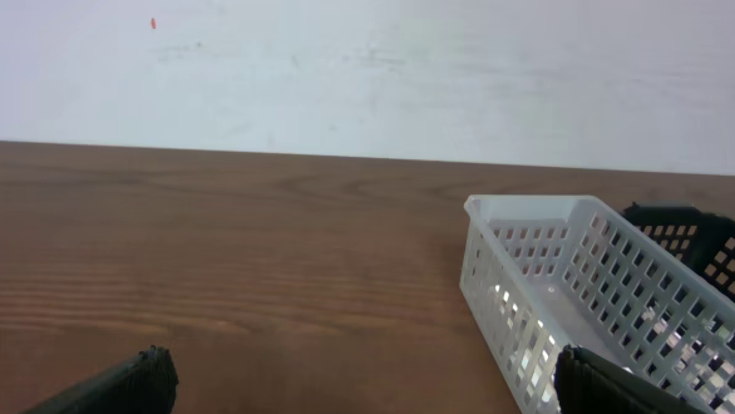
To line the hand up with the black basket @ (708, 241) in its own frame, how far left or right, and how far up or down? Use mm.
You'd move 314 millimeters right and 102 millimeters down.
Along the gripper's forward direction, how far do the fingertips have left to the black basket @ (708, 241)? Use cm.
The black basket @ (708, 241) is 25.2 centimeters ahead.
